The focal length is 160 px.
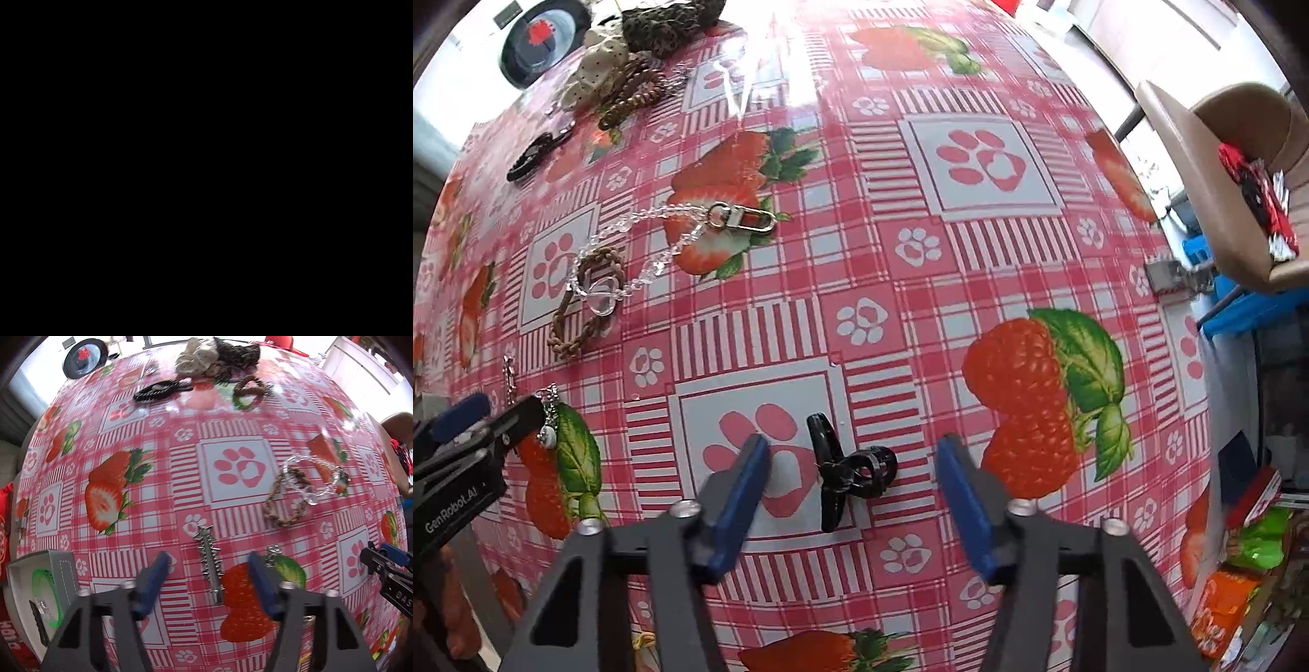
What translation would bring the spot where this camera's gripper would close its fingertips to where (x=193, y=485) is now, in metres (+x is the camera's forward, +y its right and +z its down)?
(0.008, -0.012, -0.059)

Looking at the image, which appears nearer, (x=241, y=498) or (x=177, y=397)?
(x=241, y=498)

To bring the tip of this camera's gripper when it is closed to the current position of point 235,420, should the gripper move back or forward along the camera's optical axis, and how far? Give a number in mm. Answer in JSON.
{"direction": "forward", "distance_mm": 27}

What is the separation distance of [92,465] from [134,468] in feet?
0.213

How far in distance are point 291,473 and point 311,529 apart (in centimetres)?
5.7

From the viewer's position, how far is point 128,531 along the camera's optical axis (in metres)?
0.129

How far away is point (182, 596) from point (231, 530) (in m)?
0.069

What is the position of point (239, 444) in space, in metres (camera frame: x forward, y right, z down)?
(0.149, 0.031, -0.069)

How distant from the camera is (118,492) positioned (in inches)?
5.41

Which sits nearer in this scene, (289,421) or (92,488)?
(92,488)

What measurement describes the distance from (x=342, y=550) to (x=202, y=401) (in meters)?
0.241

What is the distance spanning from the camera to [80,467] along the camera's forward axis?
14.6 centimetres

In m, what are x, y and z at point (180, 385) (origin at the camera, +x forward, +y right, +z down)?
(0.170, -0.039, -0.180)

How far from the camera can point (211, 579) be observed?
0.114 meters

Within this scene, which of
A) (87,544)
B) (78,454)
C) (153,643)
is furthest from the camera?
(78,454)

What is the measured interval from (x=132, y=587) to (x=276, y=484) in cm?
13.6

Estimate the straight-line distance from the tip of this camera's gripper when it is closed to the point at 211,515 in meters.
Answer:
0.033

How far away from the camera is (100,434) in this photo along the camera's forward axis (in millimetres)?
157

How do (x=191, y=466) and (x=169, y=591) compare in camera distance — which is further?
(x=191, y=466)

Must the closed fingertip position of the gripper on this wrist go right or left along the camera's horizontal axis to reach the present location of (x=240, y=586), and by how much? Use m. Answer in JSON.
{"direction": "right", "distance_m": 0.027}

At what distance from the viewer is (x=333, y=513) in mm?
133

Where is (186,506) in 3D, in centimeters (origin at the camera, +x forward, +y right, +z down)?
(13.4, -1.9, -0.5)

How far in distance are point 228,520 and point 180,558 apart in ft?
0.164

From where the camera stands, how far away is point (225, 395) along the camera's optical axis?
0.559 ft

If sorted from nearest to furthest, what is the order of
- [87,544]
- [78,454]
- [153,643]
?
[153,643] < [87,544] < [78,454]

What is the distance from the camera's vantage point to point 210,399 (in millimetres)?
167

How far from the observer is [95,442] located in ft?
0.506
